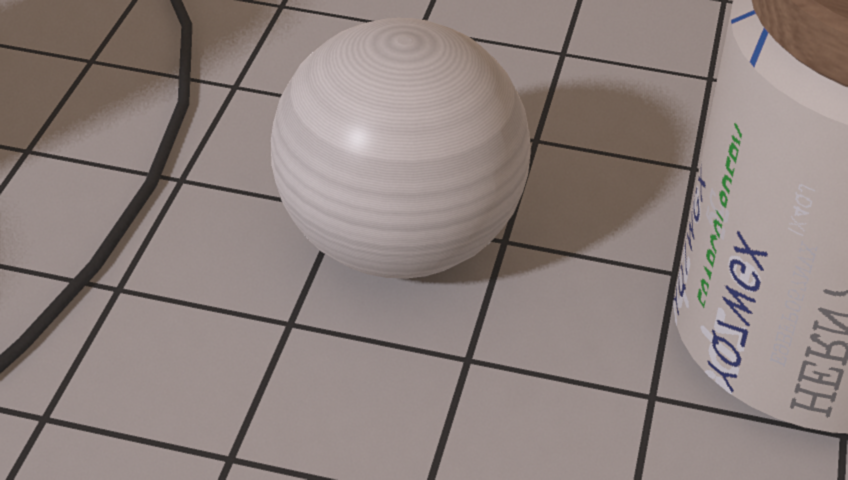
Along the camera's viewing axis, the point at <168, 307> is 0.402m out.
Measured from the camera, the ball @ <400, 148> is 0.369m away.
Between the ball @ <400, 148> and the point at <774, 186>, the distance is 0.088m.
Of the point at <774, 186> and the point at <47, 342>, the shallower in depth is the point at <774, 186>.
In the depth comparison of the point at <475, 278> and the point at <764, 277>, the closer one is the point at <764, 277>.
